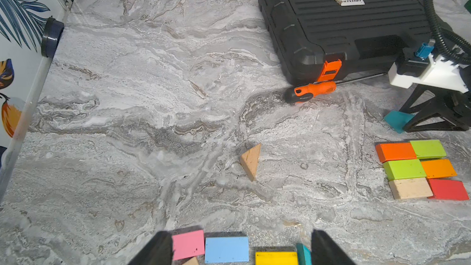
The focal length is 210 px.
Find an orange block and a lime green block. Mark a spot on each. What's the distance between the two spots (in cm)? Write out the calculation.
Orange block: at (391, 152), depth ≈ 37.4 cm
Lime green block: at (408, 168), depth ≈ 36.1 cm
Gap across the image ≈ 3.2 cm
Depth gap = 37.4 - 36.1 = 1.3 cm
Straight-line distance = √(gap across the image² + depth gap²) = √(3.2² + 1.3²) = 3.5 cm
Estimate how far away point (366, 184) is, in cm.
36.0
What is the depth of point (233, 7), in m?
0.540
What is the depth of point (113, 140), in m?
0.362
